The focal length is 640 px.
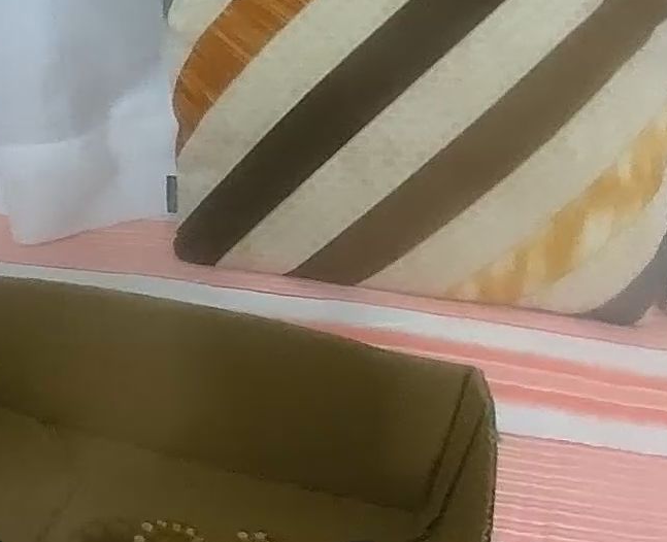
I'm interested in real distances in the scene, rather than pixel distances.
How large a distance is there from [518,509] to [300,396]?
133mm

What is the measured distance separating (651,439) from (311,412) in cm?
22.9

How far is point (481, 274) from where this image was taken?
0.43 metres

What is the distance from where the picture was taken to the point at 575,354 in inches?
16.24

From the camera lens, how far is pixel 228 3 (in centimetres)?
39.1

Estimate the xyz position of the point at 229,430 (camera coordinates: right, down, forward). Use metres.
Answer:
(-0.047, 0.073, 0.279)

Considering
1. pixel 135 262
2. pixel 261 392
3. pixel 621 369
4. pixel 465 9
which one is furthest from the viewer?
pixel 135 262

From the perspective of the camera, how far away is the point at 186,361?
0.26 meters

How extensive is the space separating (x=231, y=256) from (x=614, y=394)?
0.29 m

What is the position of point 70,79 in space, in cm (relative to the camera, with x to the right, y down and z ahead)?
(-19.1, -15.3, 44.1)

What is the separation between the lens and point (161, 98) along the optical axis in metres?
0.48

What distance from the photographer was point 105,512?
265 mm

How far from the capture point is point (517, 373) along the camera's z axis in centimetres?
39.0

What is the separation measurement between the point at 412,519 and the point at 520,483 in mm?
70

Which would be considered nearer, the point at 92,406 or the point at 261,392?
the point at 261,392

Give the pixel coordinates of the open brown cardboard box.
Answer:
[451, 449]

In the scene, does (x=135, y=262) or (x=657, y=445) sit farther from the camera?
(x=135, y=262)

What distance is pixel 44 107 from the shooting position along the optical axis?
17.39 inches
